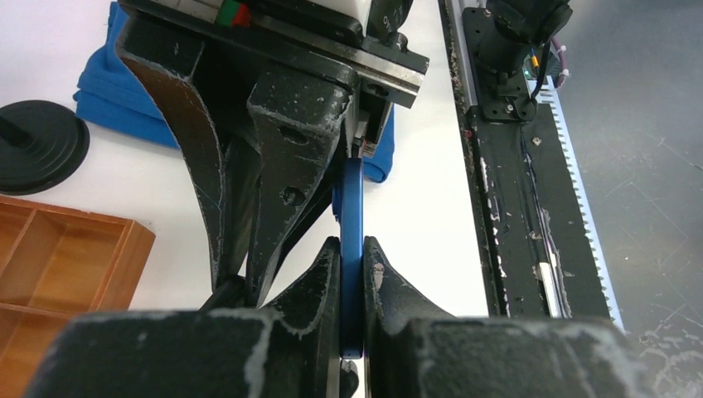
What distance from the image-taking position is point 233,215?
13.8 centimetres

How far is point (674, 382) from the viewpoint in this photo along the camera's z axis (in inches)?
14.26

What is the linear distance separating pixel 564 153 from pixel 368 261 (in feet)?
1.443

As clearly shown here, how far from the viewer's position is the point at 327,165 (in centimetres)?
10.0

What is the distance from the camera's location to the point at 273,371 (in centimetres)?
3.1

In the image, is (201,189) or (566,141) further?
(566,141)

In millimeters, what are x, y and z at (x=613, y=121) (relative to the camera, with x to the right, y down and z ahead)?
(351, -108, 485)

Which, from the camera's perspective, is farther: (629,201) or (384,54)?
(629,201)

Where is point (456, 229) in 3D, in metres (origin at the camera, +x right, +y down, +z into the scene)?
(0.113, 0.033, 0.407)

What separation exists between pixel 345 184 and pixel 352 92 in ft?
0.138

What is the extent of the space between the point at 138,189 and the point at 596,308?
51.2cm

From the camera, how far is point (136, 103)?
0.379 meters

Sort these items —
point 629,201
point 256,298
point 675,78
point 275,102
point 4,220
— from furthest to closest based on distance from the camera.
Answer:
point 675,78
point 629,201
point 4,220
point 256,298
point 275,102

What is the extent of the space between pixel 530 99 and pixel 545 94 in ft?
0.140

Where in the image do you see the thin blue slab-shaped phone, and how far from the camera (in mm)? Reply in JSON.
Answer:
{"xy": [351, 191], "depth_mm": 122}

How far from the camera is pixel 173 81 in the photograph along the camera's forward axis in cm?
8.6

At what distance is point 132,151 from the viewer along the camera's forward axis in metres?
0.403

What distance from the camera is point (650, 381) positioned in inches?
14.17
